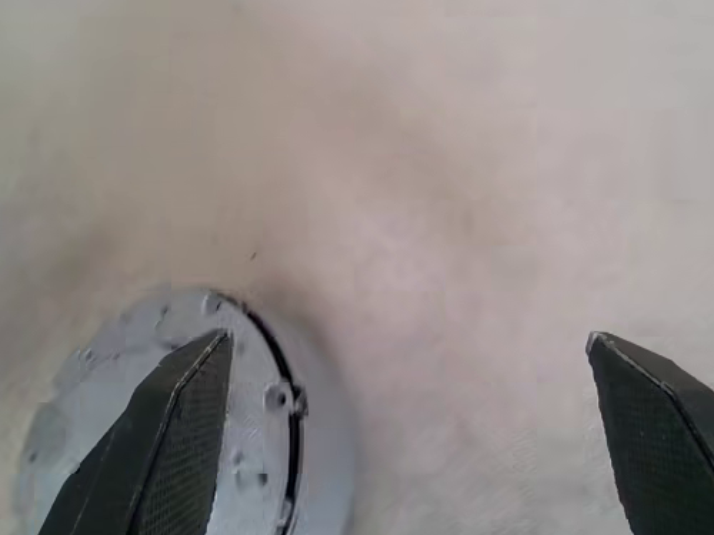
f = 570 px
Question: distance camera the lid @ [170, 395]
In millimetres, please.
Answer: Maybe 77 mm.

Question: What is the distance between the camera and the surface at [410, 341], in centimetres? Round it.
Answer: Depth: 16 cm.

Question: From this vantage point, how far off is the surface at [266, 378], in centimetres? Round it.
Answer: It's roughly 14 cm from the lens.

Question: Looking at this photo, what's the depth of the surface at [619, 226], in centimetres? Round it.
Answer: I'd say 15 cm.

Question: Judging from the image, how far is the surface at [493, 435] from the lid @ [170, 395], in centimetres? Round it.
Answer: Around 9 cm.

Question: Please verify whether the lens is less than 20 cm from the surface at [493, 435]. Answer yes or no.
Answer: yes

